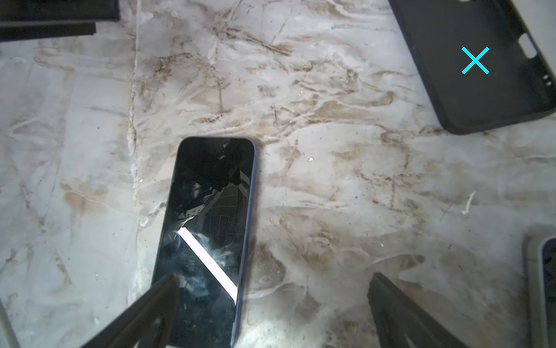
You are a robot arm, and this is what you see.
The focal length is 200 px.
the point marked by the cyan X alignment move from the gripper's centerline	16.2cm to the right, 9.2cm up
